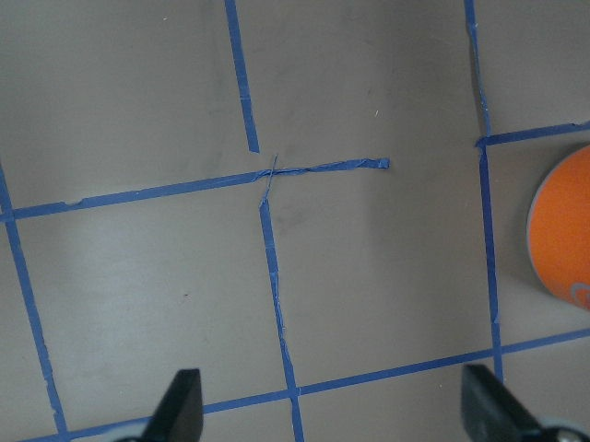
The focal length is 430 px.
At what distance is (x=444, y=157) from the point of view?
44.6 centimetres

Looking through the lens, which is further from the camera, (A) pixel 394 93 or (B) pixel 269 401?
(B) pixel 269 401

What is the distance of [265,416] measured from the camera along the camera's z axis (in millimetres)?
465

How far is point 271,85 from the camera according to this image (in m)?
0.42

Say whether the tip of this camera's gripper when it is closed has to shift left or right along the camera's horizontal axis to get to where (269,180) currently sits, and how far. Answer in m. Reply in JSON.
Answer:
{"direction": "left", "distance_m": 0.039}

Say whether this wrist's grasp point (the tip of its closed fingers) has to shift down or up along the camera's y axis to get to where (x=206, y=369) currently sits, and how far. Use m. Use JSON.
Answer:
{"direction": "down", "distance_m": 0.098}

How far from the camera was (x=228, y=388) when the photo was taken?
45.6cm

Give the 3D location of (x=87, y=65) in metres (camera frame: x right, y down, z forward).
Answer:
(-0.195, -0.147, 0.399)

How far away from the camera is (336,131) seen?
1.413 ft

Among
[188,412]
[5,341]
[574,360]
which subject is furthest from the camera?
[574,360]

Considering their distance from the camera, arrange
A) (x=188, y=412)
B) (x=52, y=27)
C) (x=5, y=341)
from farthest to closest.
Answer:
(x=5, y=341) → (x=52, y=27) → (x=188, y=412)

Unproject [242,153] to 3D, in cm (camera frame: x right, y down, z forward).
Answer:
(-5.3, -6.9, 42.4)

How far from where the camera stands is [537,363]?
49.0 centimetres

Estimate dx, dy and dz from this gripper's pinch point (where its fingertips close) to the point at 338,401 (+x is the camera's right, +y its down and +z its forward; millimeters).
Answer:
(35, 139, 311)

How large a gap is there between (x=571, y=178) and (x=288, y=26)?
311mm

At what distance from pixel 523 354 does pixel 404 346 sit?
14.2cm

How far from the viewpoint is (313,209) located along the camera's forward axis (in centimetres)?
43.9

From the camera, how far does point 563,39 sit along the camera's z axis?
1.450 feet

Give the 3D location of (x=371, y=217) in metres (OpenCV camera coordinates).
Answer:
(0.078, -0.005, 0.447)

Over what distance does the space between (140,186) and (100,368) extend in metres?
0.19

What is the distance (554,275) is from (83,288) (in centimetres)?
47.1

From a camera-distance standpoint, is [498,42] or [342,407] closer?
[498,42]

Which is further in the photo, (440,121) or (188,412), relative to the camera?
(440,121)

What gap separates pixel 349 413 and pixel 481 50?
41.2cm

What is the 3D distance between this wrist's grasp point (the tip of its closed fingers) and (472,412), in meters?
0.05

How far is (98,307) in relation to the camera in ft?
1.41

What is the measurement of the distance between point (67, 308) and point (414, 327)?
362mm
